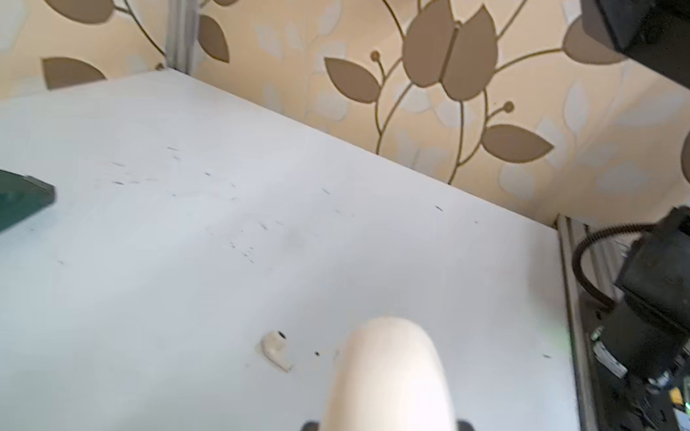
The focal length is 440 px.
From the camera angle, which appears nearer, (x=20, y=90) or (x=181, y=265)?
(x=181, y=265)

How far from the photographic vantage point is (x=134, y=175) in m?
0.50

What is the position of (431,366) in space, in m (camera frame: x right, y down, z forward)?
(0.016, 0.025, 0.078)

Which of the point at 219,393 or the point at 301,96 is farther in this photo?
the point at 301,96

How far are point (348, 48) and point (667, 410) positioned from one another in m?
0.62

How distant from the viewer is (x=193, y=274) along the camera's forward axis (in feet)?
1.30

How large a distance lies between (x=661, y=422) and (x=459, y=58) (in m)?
0.51

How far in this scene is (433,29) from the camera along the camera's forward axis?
26.27 inches

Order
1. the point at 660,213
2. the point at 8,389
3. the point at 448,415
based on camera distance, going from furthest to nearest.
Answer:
the point at 660,213, the point at 8,389, the point at 448,415

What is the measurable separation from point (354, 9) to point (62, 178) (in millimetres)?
469

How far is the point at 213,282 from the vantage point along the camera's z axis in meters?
0.39

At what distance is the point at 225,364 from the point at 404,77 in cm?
52.8

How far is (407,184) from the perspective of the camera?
25.18 inches

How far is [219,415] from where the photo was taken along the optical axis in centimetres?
29.8

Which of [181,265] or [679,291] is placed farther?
[181,265]

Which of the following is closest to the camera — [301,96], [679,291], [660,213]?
[679,291]

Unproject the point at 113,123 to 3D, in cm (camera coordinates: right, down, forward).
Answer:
(-29.0, -11.1, 58.7)

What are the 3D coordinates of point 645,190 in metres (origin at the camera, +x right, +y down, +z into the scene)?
(0.462, -0.035, 0.631)

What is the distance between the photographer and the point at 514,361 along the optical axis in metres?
0.39

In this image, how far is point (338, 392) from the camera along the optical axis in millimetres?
75

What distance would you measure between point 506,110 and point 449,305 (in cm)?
36.5

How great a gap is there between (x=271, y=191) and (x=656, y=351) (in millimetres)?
420

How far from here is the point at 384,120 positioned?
754 millimetres
